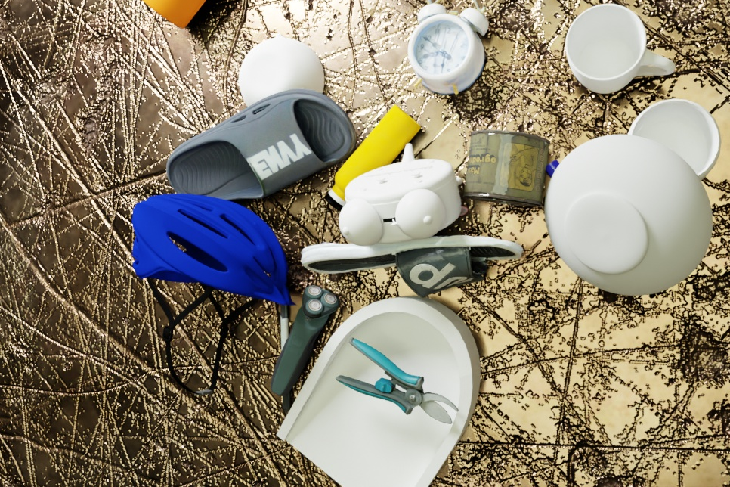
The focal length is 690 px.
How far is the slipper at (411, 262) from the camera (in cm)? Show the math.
Edges: (301, 263), (522, 249)
Physical span across the view ~ 25.4 cm
Span in the image = sqrt((522 - 301)**2 + (263 - 249)**2) = 221 px
Distance from the camera = focal length * physical span / span in the image = 690 * 25.4 / 221 = 79.3 cm
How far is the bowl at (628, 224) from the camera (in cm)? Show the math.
Edges: (544, 214), (712, 214)
Physical span across the view ~ 17.3 cm
Span in the image = 712 - 544 = 168 px
Distance from the camera = focal length * physical span / span in the image = 690 * 17.3 / 168 = 71.1 cm
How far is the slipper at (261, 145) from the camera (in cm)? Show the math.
Edges: (174, 190), (342, 111)
Physical span across the view ~ 22.9 cm
Span in the image = sqrt((342 - 174)**2 + (190 - 111)**2) = 186 px
Distance from the camera = focal length * physical span / span in the image = 690 * 22.9 / 186 = 85.0 cm
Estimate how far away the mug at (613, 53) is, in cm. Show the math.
Edges: (568, 30), (675, 69)
Physical span across the view ~ 12.4 cm
Span in the image = sqrt((675 - 568)**2 + (69 - 30)**2) = 114 px
Distance from the camera = focal length * physical span / span in the image = 690 * 12.4 / 114 = 75.1 cm
